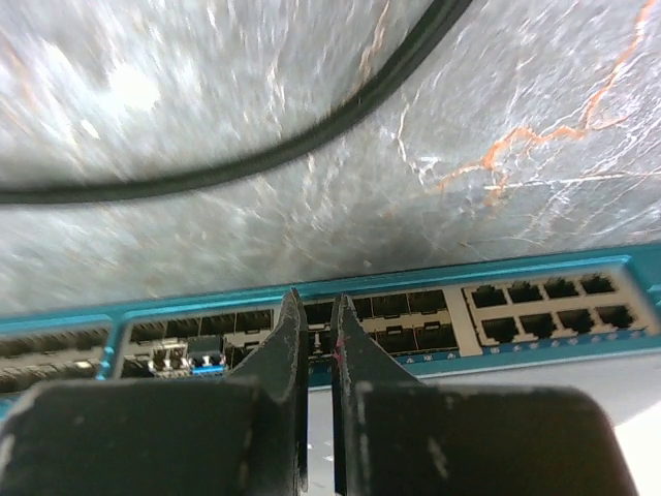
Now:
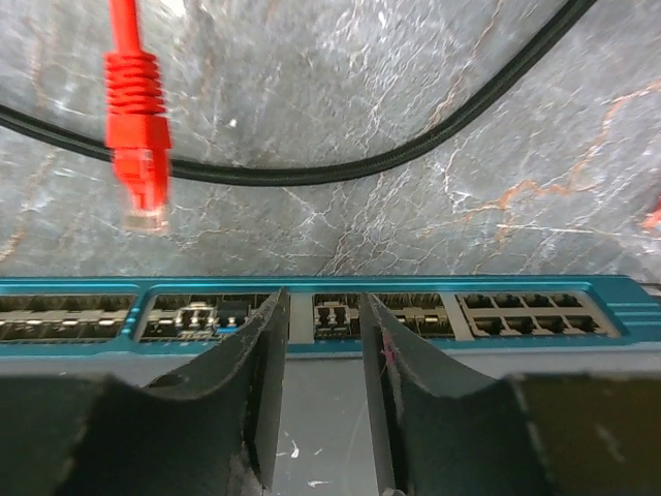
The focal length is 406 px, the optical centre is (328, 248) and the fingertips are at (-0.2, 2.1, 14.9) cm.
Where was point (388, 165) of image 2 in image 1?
[314, 145]
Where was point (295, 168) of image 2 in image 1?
[196, 169]
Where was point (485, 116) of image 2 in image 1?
[440, 53]
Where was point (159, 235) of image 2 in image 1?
[75, 258]
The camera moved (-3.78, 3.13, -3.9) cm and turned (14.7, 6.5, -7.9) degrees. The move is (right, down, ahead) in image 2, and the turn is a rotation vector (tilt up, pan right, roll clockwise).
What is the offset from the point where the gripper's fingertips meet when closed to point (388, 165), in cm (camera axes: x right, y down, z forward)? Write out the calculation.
Same point in image 1: (314, 145)
Lens distortion: small
Corrected for the turn = (314, 145) rotated by (-14.7, -6.5, 7.9) degrees = (276, 247)
Shift in x = 276 − 388 = -112 px
Pixels from centre = 276 − 328 = -52 px
Depth = (focal length × move right − pixels from centre × move ahead) / shift = (406 × (-3.78) − (-52) × (-3.9)) / (-112) = (-1534.68 − 202.8) / (-112) = -1737.48 / (-112) = 15.5 cm
Right of the camera = (x − centre x) × depth / focal length = (388 − 328) × 15.5 / 406 = 2.3 cm
Down from the camera = (y − centre y) × depth / focal length = (165 − 248) × 15.5 / 406 = -3.2 cm
From the fingertips = (right, down, depth) − fingertips = (2.3, -3.2, 15.5) − (-0.2, 2.1, 14.9) = (2.5, -5.3, 0.6) cm
Is that point where the fingertips would close? no
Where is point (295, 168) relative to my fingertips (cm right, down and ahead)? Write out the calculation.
Same point in image 1: (196, 169)
Lens distortion: small
Corrected for the turn = (196, 169) rotated by (-14.7, -6.5, 7.9) degrees = (152, 252)
Shift in x = 152 − 295 = -143 px
Pixels from centre = 152 − 328 = -176 px
Depth = (focal length × move right − pixels from centre × move ahead) / shift = (406 × (-3.78) − (-176) × (-3.9)) / (-143) = (-1534.68 − 686.4) / (-143) = -2221.08 / (-143) = 15.5 cm
Right of the camera = (x − centre x) × depth / focal length = (295 − 328) × 15.5 / 406 = -1.3 cm
Down from the camera = (y − centre y) × depth / focal length = (168 − 248) × 15.5 / 406 = -3.1 cm
From the fingertips = (right, down, depth) − fingertips = (-1.3, -3.1, 15.5) − (-0.2, 2.1, 14.9) = (-1.1, -5.2, 0.6) cm
Is that point where the fingertips would close? no
